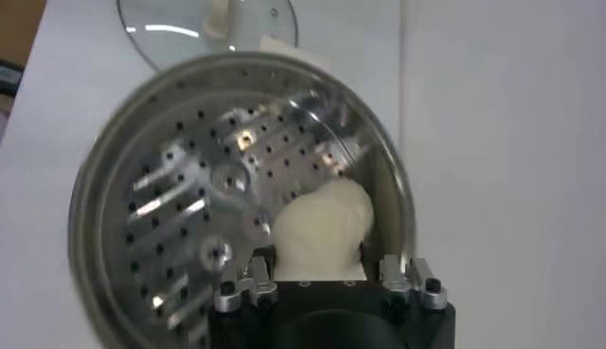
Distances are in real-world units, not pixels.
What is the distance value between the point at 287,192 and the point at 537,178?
1.084 ft

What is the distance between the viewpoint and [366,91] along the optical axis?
2.019ft

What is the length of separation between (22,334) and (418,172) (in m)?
0.621

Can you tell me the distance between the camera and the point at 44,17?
1.363ft

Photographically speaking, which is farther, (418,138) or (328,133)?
(418,138)

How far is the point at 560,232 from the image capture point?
0.374m

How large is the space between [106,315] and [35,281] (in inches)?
8.86

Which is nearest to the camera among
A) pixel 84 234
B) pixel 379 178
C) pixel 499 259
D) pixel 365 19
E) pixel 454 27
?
pixel 84 234

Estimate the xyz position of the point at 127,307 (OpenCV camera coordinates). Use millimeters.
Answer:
(-150, 107, 260)

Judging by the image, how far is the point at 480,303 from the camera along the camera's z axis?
17.59 inches

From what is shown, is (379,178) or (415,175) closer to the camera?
(379,178)

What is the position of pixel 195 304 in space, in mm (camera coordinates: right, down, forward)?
(-101, 115, 286)

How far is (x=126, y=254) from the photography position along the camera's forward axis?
26.9 centimetres

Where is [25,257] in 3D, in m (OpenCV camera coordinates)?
(-0.329, 0.090, 0.362)

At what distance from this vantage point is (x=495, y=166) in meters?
0.460

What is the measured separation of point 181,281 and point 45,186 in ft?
0.802

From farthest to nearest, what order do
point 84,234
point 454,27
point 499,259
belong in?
point 454,27
point 499,259
point 84,234

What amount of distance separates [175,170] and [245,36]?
325 mm

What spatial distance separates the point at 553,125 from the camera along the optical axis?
0.397 m

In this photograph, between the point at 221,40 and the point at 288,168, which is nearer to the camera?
the point at 288,168

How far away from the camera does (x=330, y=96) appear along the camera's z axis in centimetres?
32.4

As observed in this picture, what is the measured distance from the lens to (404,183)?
0.324 metres

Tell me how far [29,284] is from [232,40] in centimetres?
43.4
